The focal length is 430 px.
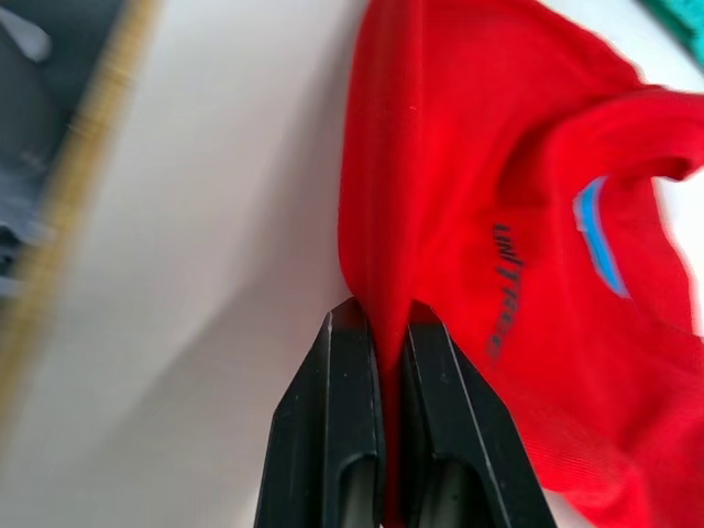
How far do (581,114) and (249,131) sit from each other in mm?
134

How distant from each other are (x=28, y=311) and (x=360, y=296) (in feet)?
0.210

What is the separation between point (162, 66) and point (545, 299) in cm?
13.8

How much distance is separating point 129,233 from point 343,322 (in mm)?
54

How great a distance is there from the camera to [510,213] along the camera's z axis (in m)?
0.148

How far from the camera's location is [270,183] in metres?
0.112

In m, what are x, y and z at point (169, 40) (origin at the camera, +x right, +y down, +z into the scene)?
(-0.049, -0.060, 0.115)

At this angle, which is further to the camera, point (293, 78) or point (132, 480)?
point (293, 78)

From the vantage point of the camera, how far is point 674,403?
0.177m

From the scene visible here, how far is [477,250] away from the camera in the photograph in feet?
0.450

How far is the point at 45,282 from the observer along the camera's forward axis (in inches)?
3.32

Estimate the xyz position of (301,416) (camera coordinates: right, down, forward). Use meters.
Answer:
(-0.007, 0.022, 0.062)

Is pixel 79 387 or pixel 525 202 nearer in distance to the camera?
pixel 79 387

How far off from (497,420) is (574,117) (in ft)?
0.491

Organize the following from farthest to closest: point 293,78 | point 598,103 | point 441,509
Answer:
point 598,103 → point 293,78 → point 441,509

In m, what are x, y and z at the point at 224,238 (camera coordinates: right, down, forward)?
(-0.030, -0.005, 0.102)

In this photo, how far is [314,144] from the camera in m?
0.122

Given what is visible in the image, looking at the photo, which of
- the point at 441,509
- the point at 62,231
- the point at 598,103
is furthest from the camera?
the point at 598,103

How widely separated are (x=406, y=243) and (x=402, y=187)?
0.48 inches

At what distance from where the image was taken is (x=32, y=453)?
0.248 feet

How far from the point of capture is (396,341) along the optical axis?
71mm

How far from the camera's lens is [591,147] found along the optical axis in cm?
18.2

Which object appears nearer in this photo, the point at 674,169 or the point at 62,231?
the point at 62,231
